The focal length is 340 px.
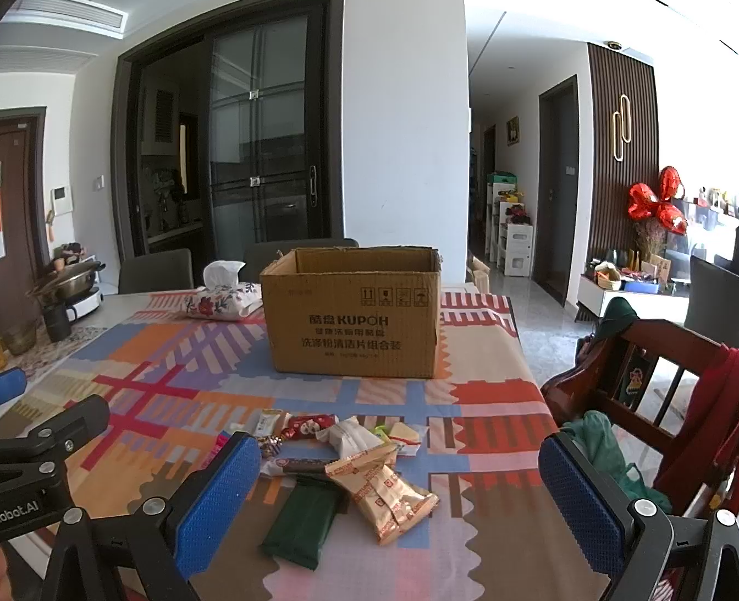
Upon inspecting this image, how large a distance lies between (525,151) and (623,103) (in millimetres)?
1804

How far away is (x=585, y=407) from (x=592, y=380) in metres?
0.062

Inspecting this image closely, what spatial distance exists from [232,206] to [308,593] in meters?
1.907

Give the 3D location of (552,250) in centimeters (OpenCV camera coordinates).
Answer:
(187.0, -55.9, 312.4)

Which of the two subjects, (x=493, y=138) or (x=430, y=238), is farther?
(x=493, y=138)

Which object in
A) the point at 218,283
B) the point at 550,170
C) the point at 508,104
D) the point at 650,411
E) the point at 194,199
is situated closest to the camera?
the point at 218,283

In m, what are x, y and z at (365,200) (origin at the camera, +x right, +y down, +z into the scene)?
(-0.022, -0.480, 1.576)

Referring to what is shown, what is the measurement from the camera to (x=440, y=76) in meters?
1.336

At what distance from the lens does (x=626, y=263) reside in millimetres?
2049

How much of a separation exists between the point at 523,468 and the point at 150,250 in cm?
262.9

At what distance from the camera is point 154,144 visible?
90.73 inches

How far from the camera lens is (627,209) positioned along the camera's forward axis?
2.019 meters

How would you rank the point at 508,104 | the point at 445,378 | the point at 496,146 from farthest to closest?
the point at 496,146, the point at 508,104, the point at 445,378

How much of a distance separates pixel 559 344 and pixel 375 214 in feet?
4.971

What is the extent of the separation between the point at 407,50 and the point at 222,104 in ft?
3.369

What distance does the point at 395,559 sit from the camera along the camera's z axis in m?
0.203

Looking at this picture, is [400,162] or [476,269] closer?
[400,162]

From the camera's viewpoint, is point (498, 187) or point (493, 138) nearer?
point (498, 187)

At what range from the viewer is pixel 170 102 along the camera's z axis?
237.8 centimetres

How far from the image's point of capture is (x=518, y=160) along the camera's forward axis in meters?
3.733

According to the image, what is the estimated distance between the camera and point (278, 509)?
0.254 m

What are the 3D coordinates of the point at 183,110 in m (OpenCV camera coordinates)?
(-2.021, -2.066, 2.832)

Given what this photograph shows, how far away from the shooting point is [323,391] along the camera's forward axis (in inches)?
17.06
